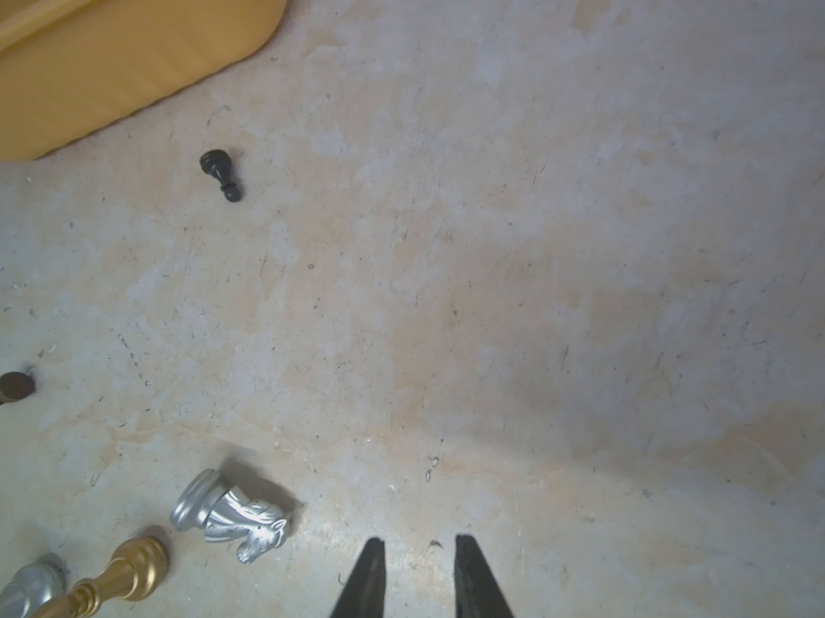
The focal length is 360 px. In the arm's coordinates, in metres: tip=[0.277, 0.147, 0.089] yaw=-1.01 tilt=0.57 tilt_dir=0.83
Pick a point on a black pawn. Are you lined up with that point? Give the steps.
Black pawn: at (219, 174)
Going straight down, the gripper lands at: (451, 461)
Gap right in the picture ≈ -0.124 m
Gap up in the picture ≈ 0.137 m
Picture right, in the arm's axes = (cos(yaw), sin(yaw)) = (cos(-1.01), sin(-1.01)) = (0.532, -0.847)
Picture up, in the arm's axes = (-sin(yaw), cos(yaw)) = (0.847, 0.532)
Move = gap right · picture right + gap up · picture up = -0.124 · (0.532, -0.847) + 0.137 · (0.847, 0.532) = (0.050, 0.178) m
Target = tip + move = (0.277, 0.147) + (0.050, 0.178) = (0.327, 0.325) m
Length of the move = √(0.050² + 0.178²) = 0.185 m
Lined up (within 0.02 m)? 0.185 ≥ 0.02, so no
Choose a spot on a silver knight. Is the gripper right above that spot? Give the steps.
Silver knight: at (231, 515)
Going straight down, the gripper lands at: (451, 461)
Gap right in the picture ≈ -0.104 m
Gap up in the picture ≈ -0.025 m
Picture right, in the arm's axes = (cos(yaw), sin(yaw)) = (cos(-1.01), sin(-1.01)) = (0.532, -0.847)
Picture up, in the arm's axes = (-sin(yaw), cos(yaw)) = (0.847, 0.532)
Move = gap right · picture right + gap up · picture up = -0.104 · (0.532, -0.847) + (-0.025) · (0.847, 0.532) = (-0.077, 0.075) m
Target = tip + move = (0.277, 0.147) + (-0.077, 0.075) = (0.200, 0.222) m
Length of the move = √((-0.077)² + 0.075²) = 0.107 m
Lined up (within 0.02 m)? 0.107 ≥ 0.02, so no
